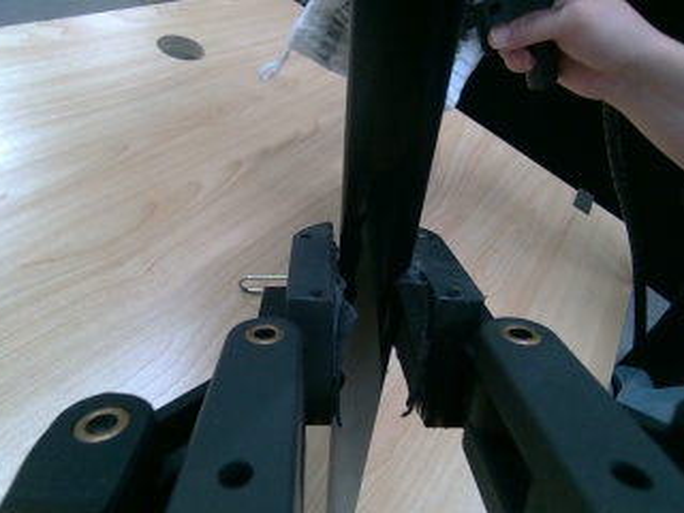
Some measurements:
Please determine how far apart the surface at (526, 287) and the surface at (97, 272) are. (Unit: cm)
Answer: My estimate is 35 cm.
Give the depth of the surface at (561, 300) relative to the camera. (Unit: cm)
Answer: Its depth is about 43 cm.
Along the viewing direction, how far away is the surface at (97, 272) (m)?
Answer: Roughly 0.28 m from the viewpoint.
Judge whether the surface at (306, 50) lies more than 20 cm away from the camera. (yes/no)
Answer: yes
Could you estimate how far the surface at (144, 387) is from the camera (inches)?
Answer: Roughly 10 in.
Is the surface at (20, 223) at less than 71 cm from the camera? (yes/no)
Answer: yes
